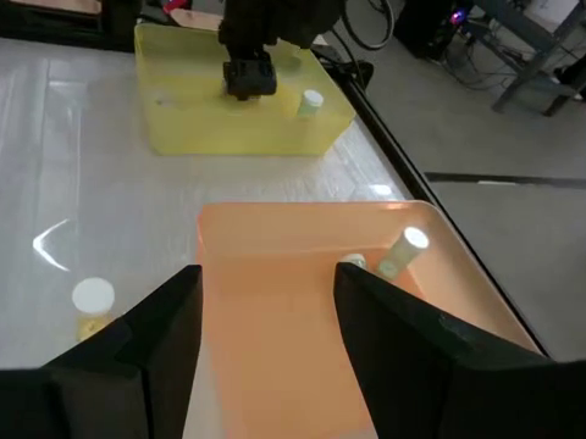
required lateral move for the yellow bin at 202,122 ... Left
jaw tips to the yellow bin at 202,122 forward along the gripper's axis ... 35.0 centimetres
